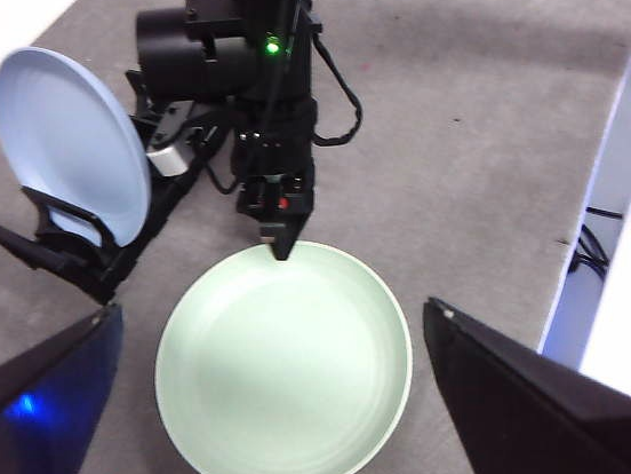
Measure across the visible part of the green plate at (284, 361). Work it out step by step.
Actual span ≈ 19.4 cm
Edge pixels: (157, 364), (410, 364)
Apparent span = 410 − 157 = 253 px
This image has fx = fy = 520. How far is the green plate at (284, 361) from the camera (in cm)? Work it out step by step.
Depth = focal length × actual span / apparent span = 520 × 19.4 / 253 = 39.9 cm
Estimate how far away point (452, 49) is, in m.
0.577
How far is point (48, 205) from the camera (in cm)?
49.9
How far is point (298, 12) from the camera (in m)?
0.316
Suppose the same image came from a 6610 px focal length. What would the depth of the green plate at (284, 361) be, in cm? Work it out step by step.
Depth = focal length × actual span / apparent span = 6610 × 19.4 / 253 = 506.9 cm
